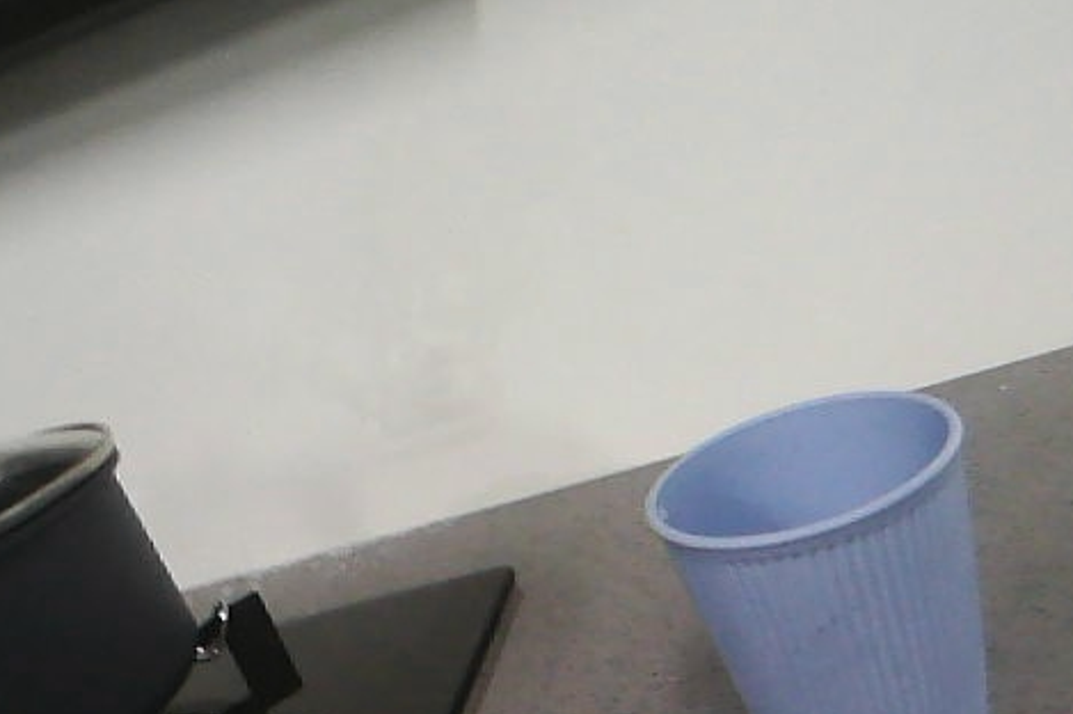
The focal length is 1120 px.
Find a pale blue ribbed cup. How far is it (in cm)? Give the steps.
Location: (820, 628)
Opposite edges: (714, 638), (980, 611)
Size in pixels = √((980 - 714)² + (638 - 611)²) = 267 px
Physical size ≈ 6.6 cm
Distance = focal length × physical size / size in pixels = 1120 × 6.6 / 267 = 27.7 cm
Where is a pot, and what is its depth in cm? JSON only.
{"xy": [28, 623], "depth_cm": 34.5}
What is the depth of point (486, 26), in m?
0.53
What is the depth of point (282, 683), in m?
0.48
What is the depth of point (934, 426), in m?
0.29
